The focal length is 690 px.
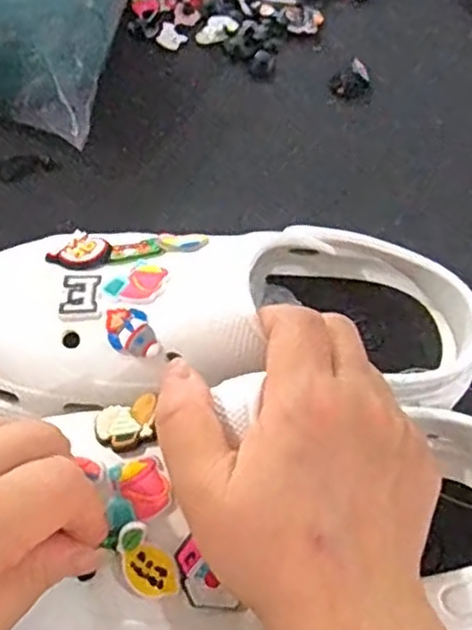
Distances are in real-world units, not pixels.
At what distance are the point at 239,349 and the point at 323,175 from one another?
291 mm

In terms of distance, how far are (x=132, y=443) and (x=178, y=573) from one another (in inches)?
1.98

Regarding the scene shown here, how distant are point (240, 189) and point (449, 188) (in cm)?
15.9

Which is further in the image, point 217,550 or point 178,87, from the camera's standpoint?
point 178,87

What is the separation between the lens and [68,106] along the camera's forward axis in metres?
0.473

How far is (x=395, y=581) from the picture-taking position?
23.1 cm

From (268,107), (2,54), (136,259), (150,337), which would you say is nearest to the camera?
(150,337)

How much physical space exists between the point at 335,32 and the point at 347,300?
0.359 m

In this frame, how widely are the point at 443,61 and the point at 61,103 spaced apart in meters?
0.351

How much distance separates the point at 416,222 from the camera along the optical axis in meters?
0.529

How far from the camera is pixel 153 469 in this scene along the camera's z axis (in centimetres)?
25.6

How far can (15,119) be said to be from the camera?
487mm

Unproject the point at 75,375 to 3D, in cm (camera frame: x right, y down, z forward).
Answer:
(-7.1, 2.7, 29.7)

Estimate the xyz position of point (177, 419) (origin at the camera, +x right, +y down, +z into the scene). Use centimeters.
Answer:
(-2.1, 3.7, 24.0)

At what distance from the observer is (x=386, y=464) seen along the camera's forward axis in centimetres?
24.5

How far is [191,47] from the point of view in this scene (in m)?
0.603

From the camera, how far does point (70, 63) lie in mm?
475

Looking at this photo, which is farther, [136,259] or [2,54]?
[2,54]

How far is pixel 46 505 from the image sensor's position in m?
0.201

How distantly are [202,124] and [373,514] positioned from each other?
379mm

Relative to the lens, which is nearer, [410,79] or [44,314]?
[44,314]

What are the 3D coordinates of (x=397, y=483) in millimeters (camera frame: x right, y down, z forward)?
(55, 59, 247)

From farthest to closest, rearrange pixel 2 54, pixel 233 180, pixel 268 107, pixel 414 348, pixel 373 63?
1. pixel 373 63
2. pixel 268 107
3. pixel 233 180
4. pixel 2 54
5. pixel 414 348
